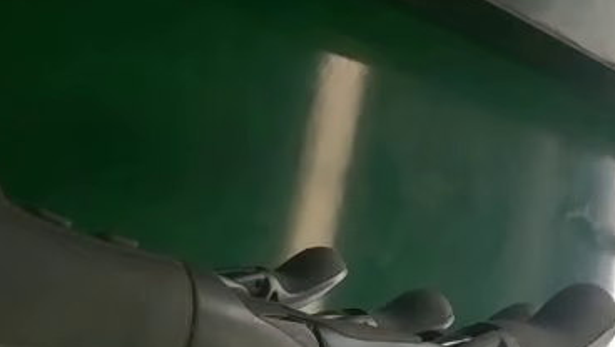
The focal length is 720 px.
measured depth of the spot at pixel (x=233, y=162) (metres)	0.260
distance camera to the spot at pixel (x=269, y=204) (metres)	0.270
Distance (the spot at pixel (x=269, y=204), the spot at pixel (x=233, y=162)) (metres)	0.022
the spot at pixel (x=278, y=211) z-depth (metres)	0.273
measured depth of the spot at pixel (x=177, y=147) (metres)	0.248
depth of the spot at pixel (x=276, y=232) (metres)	0.273
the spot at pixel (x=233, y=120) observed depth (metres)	0.258
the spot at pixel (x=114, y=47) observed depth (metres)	0.232
